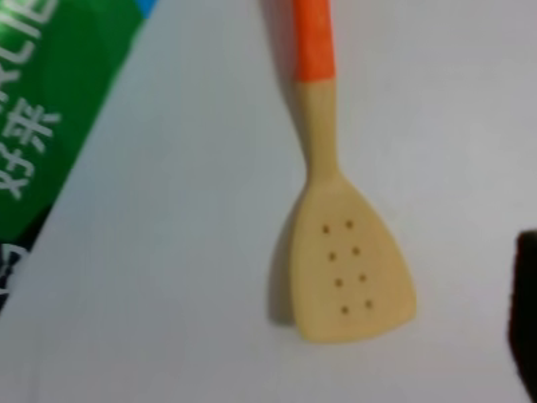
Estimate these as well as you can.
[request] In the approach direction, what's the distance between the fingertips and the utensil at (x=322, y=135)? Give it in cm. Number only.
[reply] 17.5
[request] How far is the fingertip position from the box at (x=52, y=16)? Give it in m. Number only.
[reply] 0.146
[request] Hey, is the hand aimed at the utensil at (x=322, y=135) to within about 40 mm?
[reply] No.
